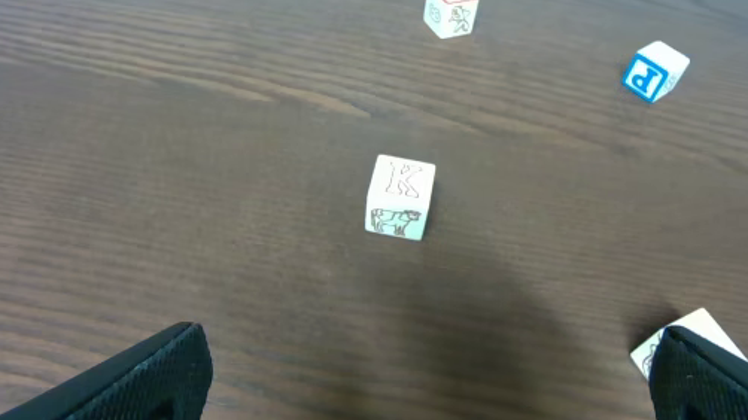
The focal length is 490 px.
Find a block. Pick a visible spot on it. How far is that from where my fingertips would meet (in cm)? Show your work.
Where the fingertips would meet: pixel (422, 350), depth ≈ 9.5 cm
Block: pixel (401, 180), depth ≈ 24.0 cm
Ahead = object depth − fingertip depth = 24.0 − 9.5 = 14.5 cm
Right of the fingertips ≈ -1.2 cm
Down from the fingertips ≈ -3.3 cm
Total distance = √(ahead² + right² + down²) = √(14.5² + (-1.2)² + (-3.3)²) = 14.9 cm
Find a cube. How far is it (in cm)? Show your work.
Pixel: (450, 6)
Edges: (425, 9), (476, 9)
Apparent size = 476 − 425 = 51 px
Physical size ≈ 3.9 cm
Depth = focal length × physical size ÷ apparent size = 490 × 3.9 ÷ 51 = 37.5 cm
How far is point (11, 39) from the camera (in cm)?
30.9
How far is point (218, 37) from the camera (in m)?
0.340
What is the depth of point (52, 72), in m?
0.296
